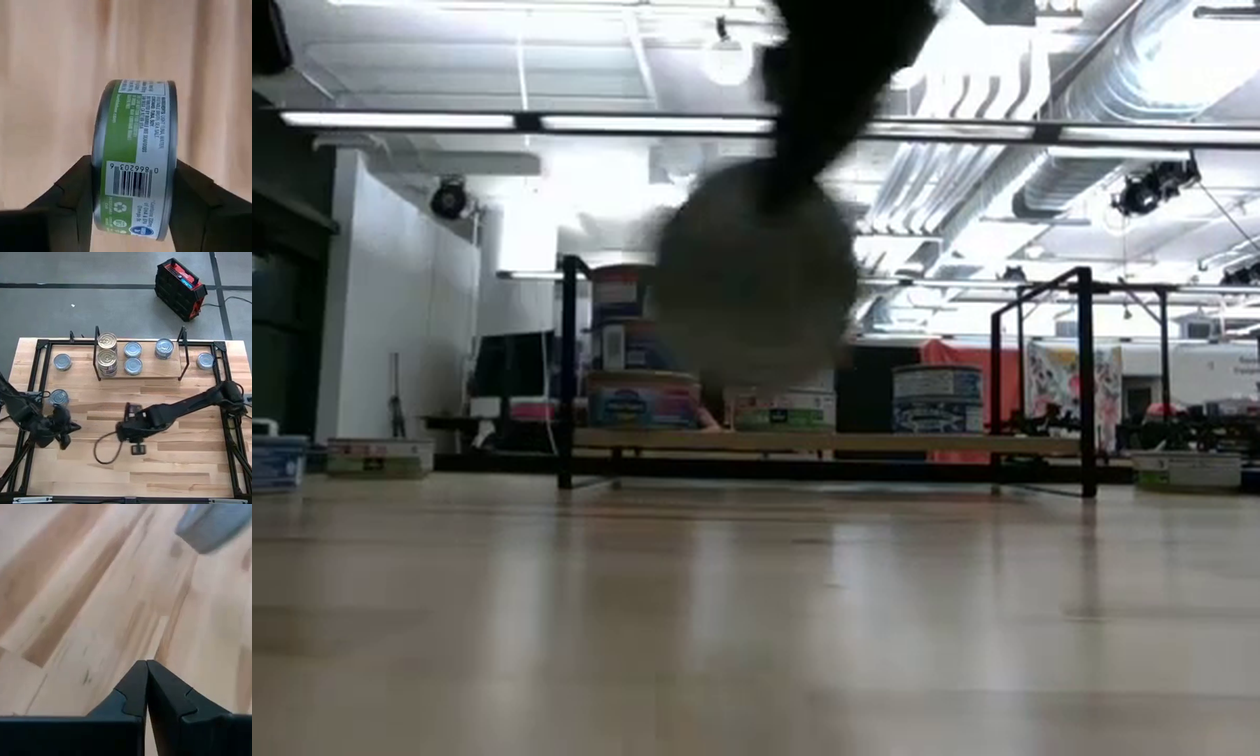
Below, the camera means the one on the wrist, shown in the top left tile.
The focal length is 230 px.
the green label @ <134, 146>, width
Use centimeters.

approx. 2.5 centimeters

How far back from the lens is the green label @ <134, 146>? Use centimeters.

approx. 8.7 centimeters

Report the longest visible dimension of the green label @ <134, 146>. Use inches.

approx. 2.6 inches

